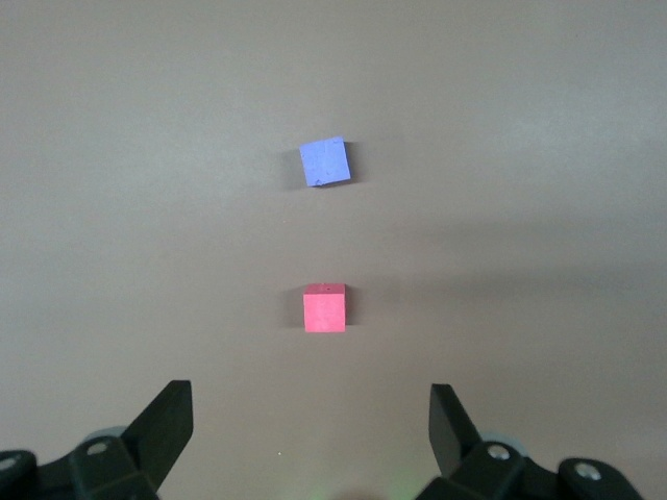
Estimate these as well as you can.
Looking through the camera, the red-pink cube at (324, 309) is about 59.6 cm away.
From the viewpoint of this photo, the spot at pixel (112, 82) is 60.6 cm away.
Between the purple-blue cube at (324, 161) and the spot at pixel (459, 319), the one lying at greater depth is the spot at pixel (459, 319).
From the look of it, the spot at pixel (426, 368) is 66.8 cm from the camera.
